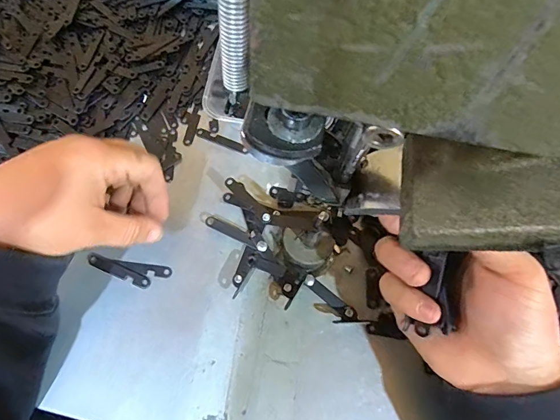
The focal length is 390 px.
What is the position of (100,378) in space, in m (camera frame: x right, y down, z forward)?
(-0.125, 0.117, 0.273)

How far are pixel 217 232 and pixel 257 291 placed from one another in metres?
0.056

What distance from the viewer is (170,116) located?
0.350 m

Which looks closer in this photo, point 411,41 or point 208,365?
point 411,41

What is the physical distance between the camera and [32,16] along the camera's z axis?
353mm

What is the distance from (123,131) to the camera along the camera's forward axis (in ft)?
1.116

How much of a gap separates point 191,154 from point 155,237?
9.6cm

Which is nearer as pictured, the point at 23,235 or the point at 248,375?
the point at 23,235

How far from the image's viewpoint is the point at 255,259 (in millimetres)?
304

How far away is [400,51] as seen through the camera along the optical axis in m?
0.071

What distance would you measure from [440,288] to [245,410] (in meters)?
0.152

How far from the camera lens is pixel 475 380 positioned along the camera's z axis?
0.746ft

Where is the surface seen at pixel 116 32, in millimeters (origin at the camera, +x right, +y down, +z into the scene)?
(-163, -177, 365)

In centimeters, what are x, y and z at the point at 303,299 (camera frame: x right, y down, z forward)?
(1.6, 6.7, 30.2)

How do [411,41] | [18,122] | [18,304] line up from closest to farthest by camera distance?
[411,41], [18,304], [18,122]

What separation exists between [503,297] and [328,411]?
139 mm

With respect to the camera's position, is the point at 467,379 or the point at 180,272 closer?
the point at 467,379

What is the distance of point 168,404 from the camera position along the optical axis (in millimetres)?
272

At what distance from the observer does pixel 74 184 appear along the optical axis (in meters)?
0.212

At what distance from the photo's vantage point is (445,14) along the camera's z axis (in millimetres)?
62

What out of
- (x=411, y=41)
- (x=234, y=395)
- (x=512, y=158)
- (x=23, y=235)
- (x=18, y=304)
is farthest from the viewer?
(x=234, y=395)

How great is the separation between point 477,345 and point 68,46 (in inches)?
15.97

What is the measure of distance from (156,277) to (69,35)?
25.4 centimetres
